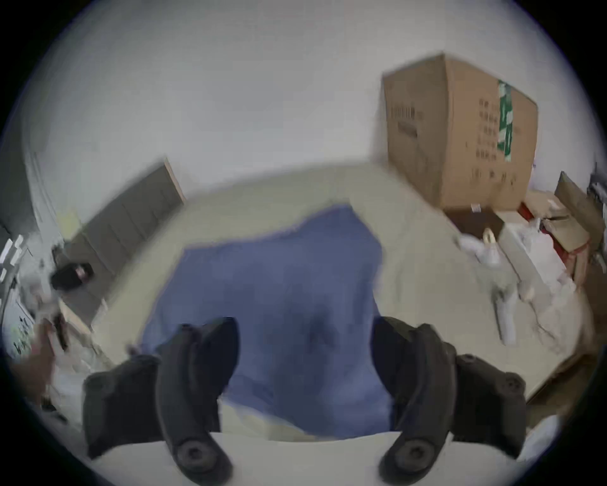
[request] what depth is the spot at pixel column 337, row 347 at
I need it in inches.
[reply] Somewhere near 10.7 inches.
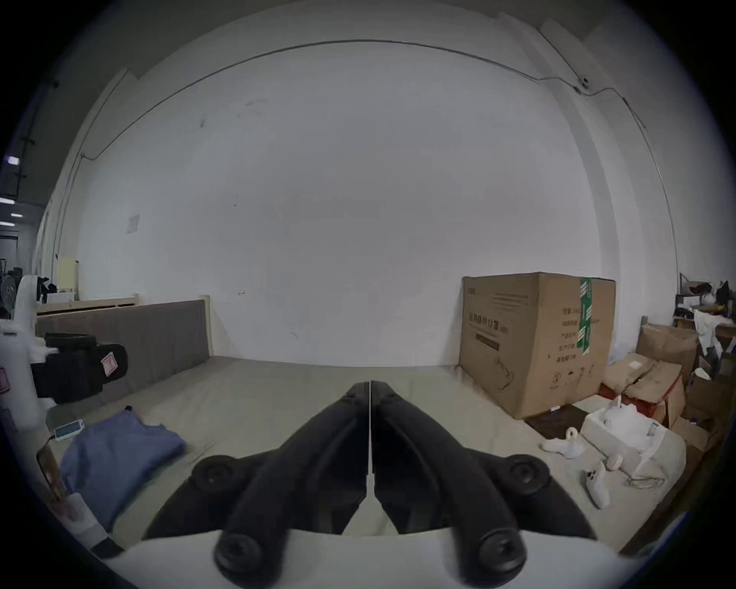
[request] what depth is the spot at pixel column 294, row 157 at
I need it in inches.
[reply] Somewhere near 43.4 inches.
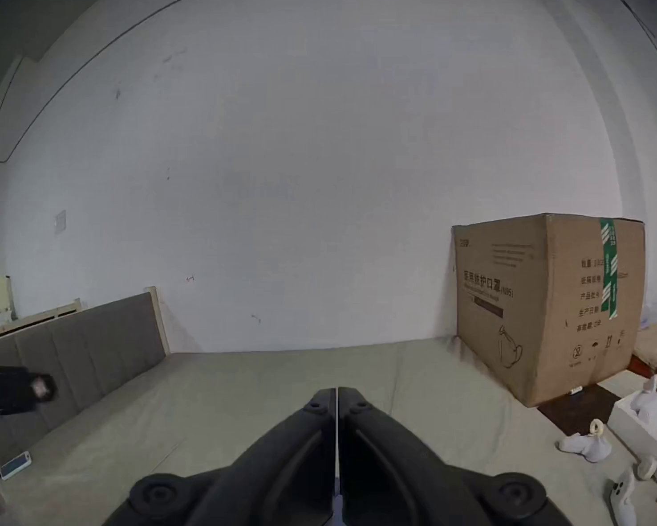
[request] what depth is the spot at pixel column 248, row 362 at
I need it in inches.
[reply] Somewhere near 40.0 inches.
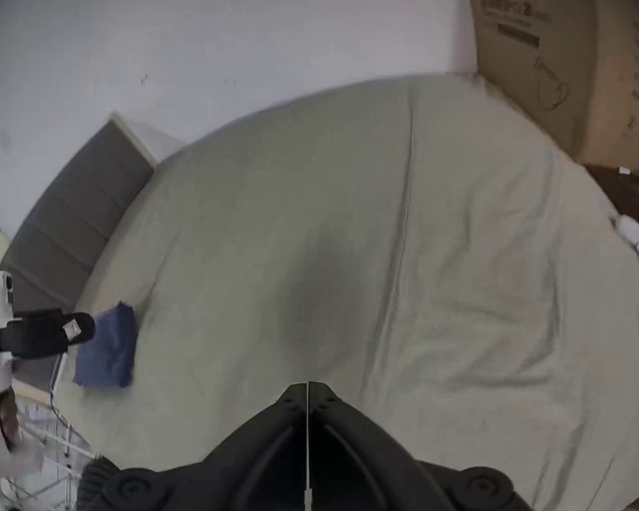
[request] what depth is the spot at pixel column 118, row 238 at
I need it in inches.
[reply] Somewhere near 30.9 inches.
